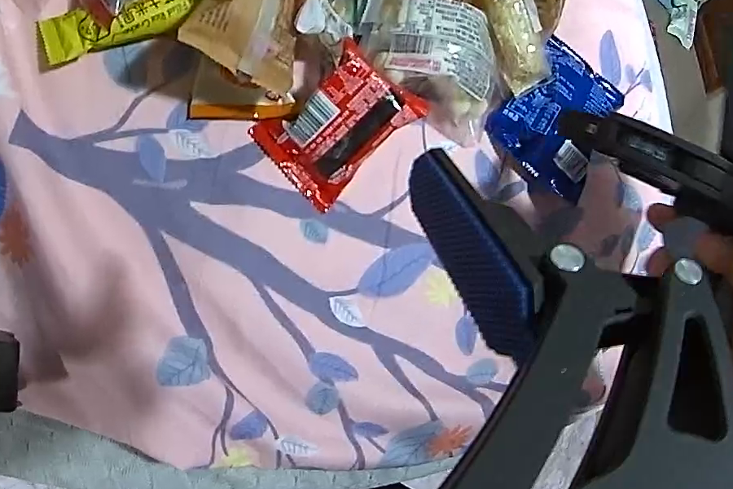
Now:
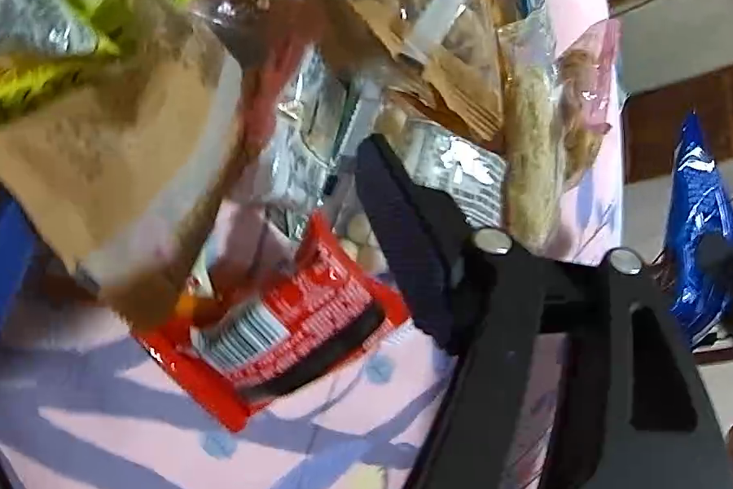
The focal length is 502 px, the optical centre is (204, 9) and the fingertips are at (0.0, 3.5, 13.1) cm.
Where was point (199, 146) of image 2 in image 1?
out of view
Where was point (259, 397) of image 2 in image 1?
[331, 171]
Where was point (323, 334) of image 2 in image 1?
[362, 111]
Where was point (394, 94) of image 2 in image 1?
out of view
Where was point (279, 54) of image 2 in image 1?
out of view
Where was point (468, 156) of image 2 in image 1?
[447, 7]
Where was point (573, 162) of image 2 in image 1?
[545, 6]
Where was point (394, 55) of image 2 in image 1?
out of view
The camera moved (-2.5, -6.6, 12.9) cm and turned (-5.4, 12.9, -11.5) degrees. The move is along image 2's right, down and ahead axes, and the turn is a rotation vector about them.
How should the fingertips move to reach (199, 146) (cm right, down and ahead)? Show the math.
Match in image 1: out of view, so can't triangulate
Depth by eye ≈ 12.1 cm
Right of the camera = (x − centre x) × depth ÷ focal length = (199 − 204) × 12.1 ÷ 502 = -0.1 cm
Down from the camera = (y − centre y) × depth ÷ focal length = (146 − 9) × 12.1 ÷ 502 = 3.3 cm
Offset = (right, down, depth) − fingertips = (-0.1, 3.3, 12.1) − (0.0, 3.5, 13.1) = (-0.1, -0.2, -1.0) cm
Between the fingers? yes
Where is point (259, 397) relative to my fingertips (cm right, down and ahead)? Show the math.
Match in image 1: (331, 171)
Lens distortion: too large to triangulate
Depth by eye ≈ 13.6 cm
Right of the camera ≈ 1.9 cm
Down from the camera ≈ 13.6 cm
Offset = (right, down, depth) − fingertips = (1.9, 13.6, 13.6) − (0.0, 3.5, 13.1) = (1.9, 10.1, 0.5) cm
Between the fingers? no
